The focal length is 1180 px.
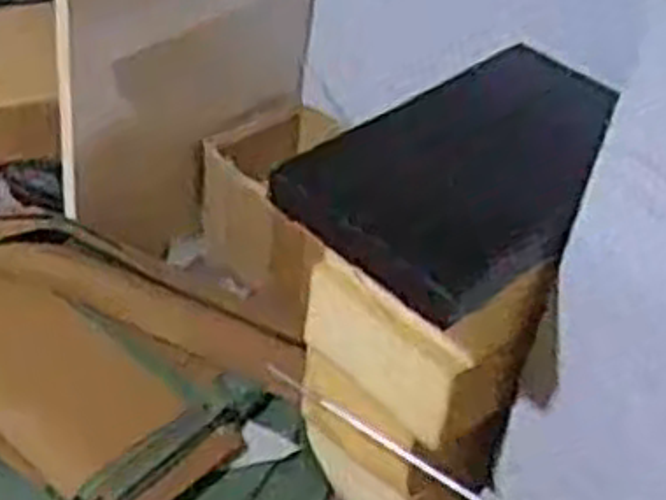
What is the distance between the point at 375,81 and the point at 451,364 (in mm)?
388

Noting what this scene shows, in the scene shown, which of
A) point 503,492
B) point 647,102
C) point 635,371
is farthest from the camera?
point 503,492

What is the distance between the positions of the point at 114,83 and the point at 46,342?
23.9cm

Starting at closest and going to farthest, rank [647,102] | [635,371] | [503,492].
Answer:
[647,102], [635,371], [503,492]

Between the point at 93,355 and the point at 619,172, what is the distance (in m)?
0.522

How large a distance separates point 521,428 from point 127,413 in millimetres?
356

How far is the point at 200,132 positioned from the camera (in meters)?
1.133

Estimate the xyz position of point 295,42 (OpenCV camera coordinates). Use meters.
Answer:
(-0.038, -0.202, 1.168)

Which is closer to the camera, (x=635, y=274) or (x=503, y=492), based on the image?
(x=635, y=274)

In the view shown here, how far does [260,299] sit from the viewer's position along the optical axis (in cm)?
115.4

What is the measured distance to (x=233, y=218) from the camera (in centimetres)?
115.4

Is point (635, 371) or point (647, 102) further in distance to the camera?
point (635, 371)

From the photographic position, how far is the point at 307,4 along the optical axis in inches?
45.17

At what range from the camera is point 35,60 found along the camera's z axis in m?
1.136

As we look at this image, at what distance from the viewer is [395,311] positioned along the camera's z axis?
32.69 inches

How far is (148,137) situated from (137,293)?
144 millimetres

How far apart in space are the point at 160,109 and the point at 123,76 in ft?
0.201

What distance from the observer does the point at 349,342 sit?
890 millimetres

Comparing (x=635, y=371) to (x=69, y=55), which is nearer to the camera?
(x=635, y=371)

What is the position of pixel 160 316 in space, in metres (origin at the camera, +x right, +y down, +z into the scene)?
(-0.159, 0.061, 1.083)

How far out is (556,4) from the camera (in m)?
0.922

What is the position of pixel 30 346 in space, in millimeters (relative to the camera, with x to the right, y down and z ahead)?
(-271, 86, 1043)

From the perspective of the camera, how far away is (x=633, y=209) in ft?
2.439
